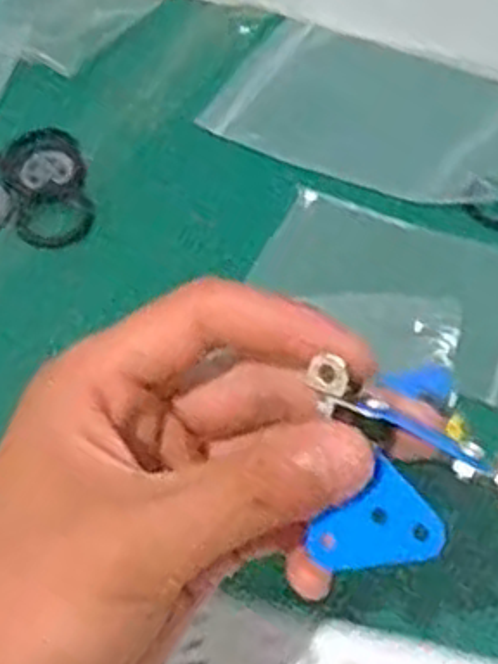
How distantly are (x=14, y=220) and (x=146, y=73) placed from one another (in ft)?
0.42

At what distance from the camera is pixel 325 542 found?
0.26m

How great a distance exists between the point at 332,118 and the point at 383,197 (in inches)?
2.47

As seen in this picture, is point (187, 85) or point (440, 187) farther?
point (187, 85)

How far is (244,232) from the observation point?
1.637ft

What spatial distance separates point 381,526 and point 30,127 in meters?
0.38

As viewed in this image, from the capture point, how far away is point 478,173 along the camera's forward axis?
20.68 inches

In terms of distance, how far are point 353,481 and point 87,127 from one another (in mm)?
363

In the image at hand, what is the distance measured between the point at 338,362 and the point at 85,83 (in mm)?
371

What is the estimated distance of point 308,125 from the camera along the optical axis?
1.809 ft

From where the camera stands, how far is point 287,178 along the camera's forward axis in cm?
52.3

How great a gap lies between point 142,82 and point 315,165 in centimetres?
11.6

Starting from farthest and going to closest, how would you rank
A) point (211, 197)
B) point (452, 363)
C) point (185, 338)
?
point (211, 197) → point (452, 363) → point (185, 338)

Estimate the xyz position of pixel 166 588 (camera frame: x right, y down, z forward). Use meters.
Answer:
(-0.019, 0.057, 0.247)

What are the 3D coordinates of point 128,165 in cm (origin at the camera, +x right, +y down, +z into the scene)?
(-6.1, -8.5, 53.7)

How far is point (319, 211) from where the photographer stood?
50.7 cm

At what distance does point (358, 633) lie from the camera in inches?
14.24

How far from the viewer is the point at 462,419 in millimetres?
441

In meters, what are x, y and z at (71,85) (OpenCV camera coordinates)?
(-0.099, -0.137, 0.578)

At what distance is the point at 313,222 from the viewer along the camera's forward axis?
50.3 centimetres

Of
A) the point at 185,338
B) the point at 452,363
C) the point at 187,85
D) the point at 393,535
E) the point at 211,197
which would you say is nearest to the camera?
the point at 393,535

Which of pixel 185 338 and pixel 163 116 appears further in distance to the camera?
pixel 163 116

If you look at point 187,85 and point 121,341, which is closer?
point 121,341
